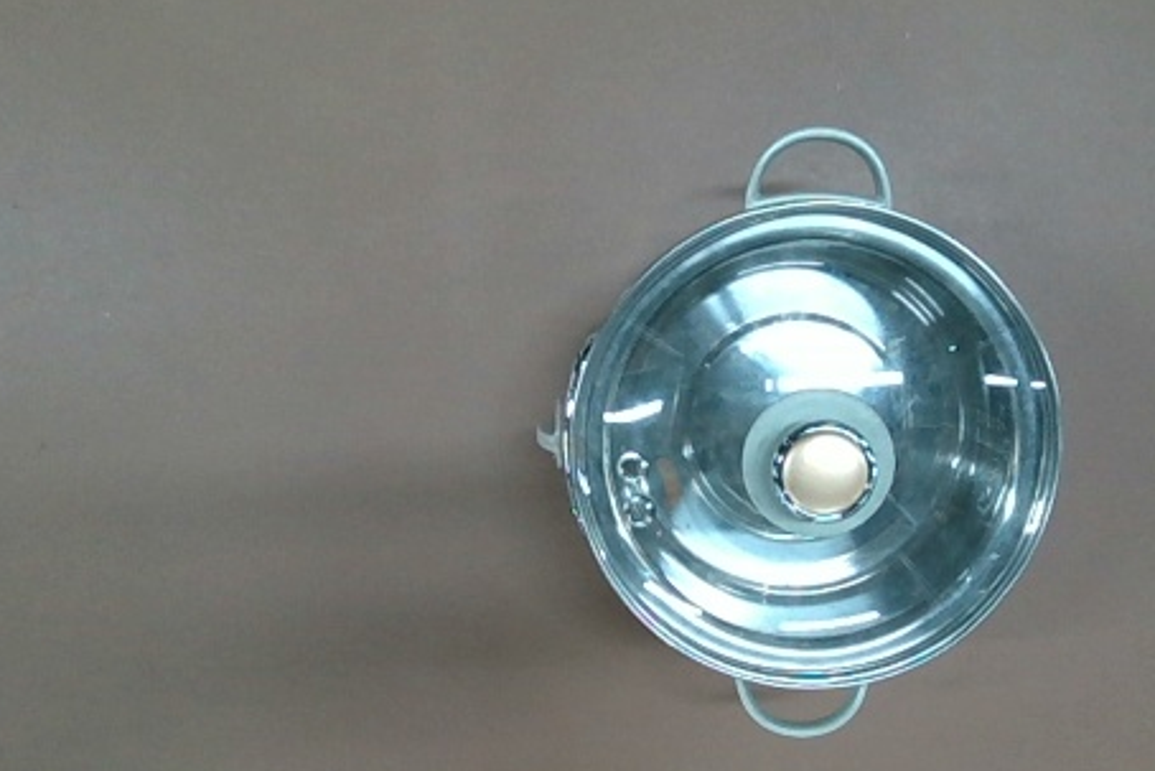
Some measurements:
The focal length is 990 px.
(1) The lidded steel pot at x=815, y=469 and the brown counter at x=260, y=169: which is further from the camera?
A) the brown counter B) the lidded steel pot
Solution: A) the brown counter
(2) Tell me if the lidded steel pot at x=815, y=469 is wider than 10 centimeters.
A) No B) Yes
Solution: B) Yes
